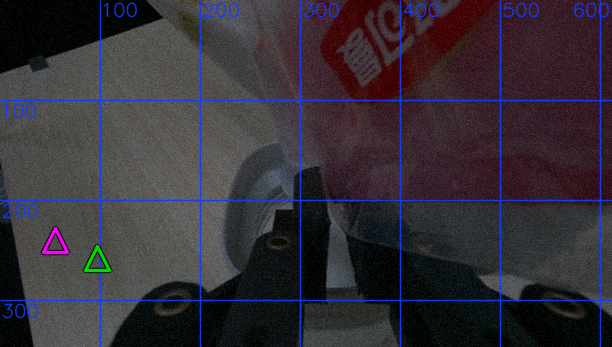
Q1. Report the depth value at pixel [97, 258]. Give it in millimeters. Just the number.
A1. 233

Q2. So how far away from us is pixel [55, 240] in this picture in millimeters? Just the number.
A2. 246

